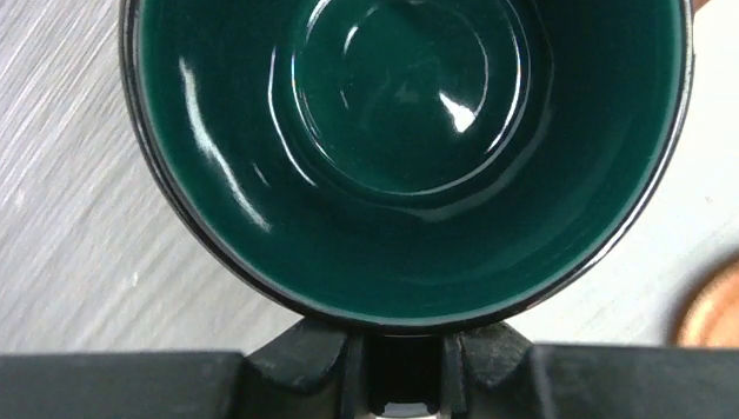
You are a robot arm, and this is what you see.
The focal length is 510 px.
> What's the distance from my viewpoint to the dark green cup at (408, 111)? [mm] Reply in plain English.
The z-distance from the camera to the dark green cup at (408, 111) is 140 mm.
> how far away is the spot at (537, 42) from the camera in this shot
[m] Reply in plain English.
The z-distance from the camera to the spot at (537, 42) is 0.125 m.
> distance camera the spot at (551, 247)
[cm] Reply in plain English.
From the lens, the spot at (551, 247) is about 9.4 cm away.
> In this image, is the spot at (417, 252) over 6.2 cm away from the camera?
yes
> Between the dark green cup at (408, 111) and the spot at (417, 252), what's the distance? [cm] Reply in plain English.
The straight-line distance between the dark green cup at (408, 111) and the spot at (417, 252) is 4.4 cm.
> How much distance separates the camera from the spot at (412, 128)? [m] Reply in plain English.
The z-distance from the camera to the spot at (412, 128) is 0.141 m.
